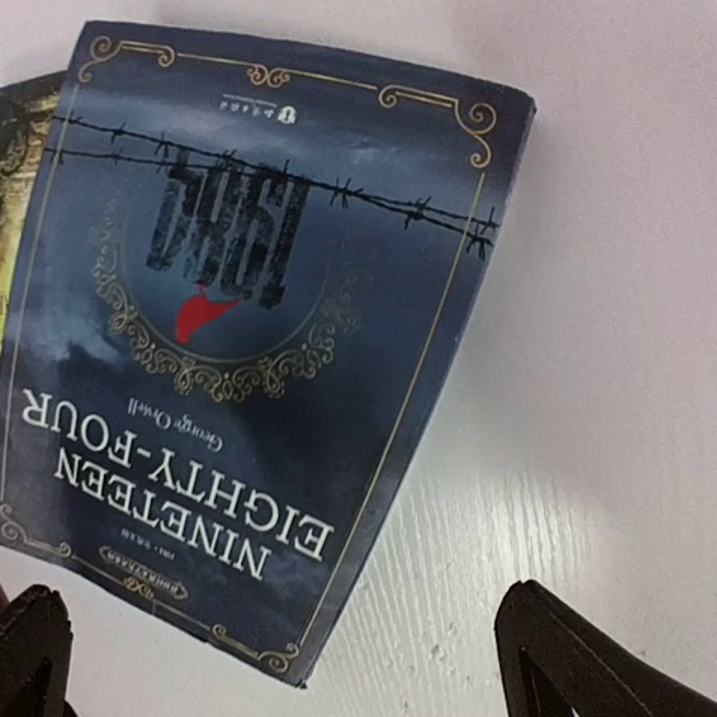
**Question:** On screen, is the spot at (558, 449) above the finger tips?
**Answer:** yes

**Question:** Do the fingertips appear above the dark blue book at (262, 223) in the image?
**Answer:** no

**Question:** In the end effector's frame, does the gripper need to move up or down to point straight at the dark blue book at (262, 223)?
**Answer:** up

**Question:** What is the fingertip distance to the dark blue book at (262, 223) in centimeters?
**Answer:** 10.2 centimeters

